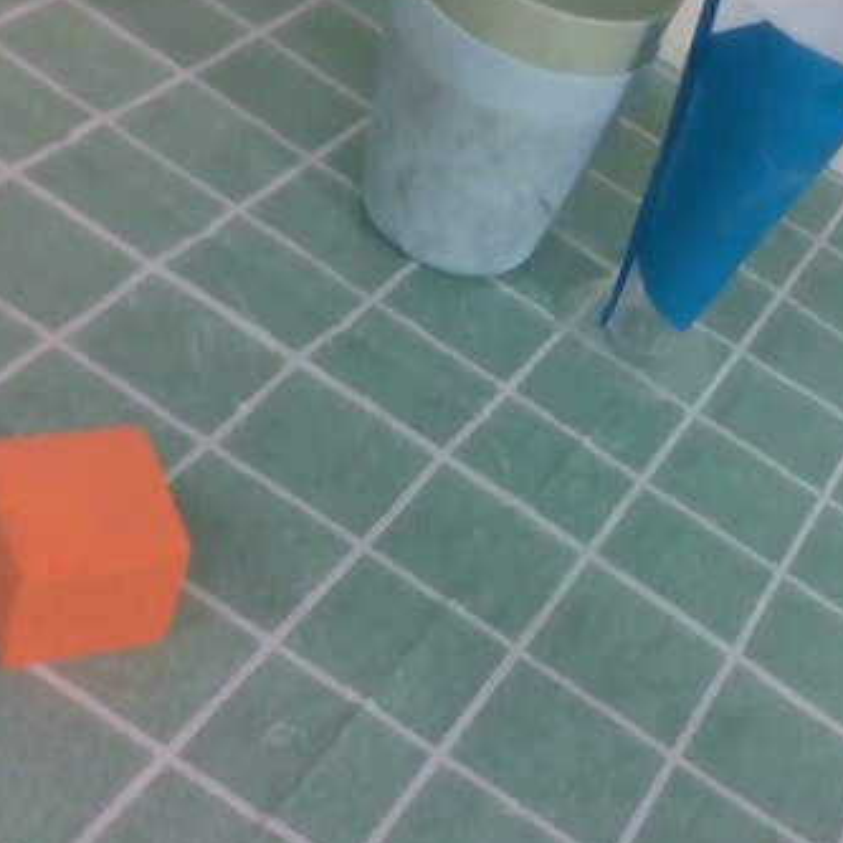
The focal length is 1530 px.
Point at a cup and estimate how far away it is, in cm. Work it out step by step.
Pixel: (507, 112)
Edges: (388, 14), (608, 123)
Apparent size = √((608 − 388)² + (123 − 14)²) = 246 px
True size ≈ 6.8 cm
Distance = focal length × true size / apparent size = 1530 × 6.8 / 246 = 42.3 cm
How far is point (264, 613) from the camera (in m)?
0.374
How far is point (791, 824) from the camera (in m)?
0.395
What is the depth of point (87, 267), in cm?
42.6
